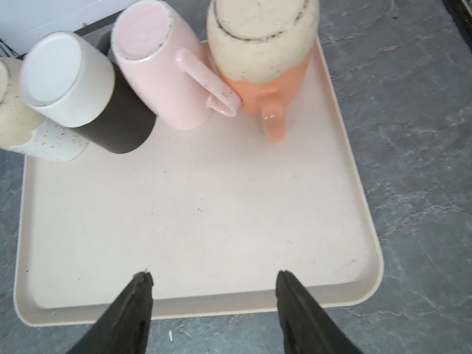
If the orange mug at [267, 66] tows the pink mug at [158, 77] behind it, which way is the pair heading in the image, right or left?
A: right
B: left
A

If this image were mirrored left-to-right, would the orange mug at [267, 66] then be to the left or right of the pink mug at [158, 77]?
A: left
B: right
A

